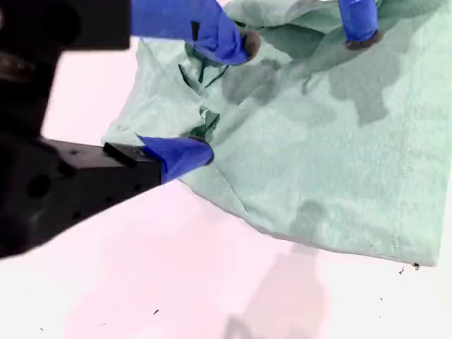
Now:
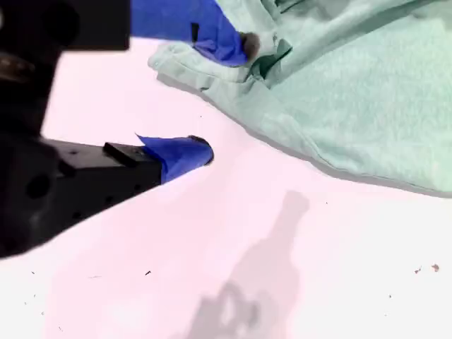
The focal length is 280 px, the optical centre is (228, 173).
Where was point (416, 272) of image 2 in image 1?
[401, 271]
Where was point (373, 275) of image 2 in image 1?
[365, 280]
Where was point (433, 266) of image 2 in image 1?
[414, 263]
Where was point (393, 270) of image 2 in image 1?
[381, 272]
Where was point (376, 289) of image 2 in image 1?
[370, 292]
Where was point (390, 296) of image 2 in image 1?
[383, 296]
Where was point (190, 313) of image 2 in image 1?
out of view
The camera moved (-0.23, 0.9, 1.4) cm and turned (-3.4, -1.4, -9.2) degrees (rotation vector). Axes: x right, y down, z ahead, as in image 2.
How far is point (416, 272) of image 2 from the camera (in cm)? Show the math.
In image 1: (401, 271)
Lens distortion: small
With the camera's turn undone = (401, 271) rotated by (3.4, 1.4, 9.2) degrees = (390, 281)
Disparity in x = 390 - 416 = -26 px
Pixels from centre = 390 - 228 = 162 px
Depth = (focal length * move right - pixels from centre * move ahead) / disparity = (280 * (-0.23) - 162 * 1.4) / (-26) = (-64.4 - 226.8) / (-26) = -291.2 / (-26) = 11.2 cm
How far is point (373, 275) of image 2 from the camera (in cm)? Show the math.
In image 1: (365, 280)
Lens distortion: small
With the camera's turn undone = (365, 280) rotated by (3.4, 1.4, 9.2) degrees = (353, 283)
Disparity in x = 353 - 373 = -20 px
Pixels from centre = 353 - 228 = 125 px
Depth = (focal length * move right - pixels from centre * move ahead) / disparity = (280 * (-0.23) - 125 * 1.4) / (-20) = (-64.4 - 175) / (-20) = -239.4 / (-20) = 12.0 cm
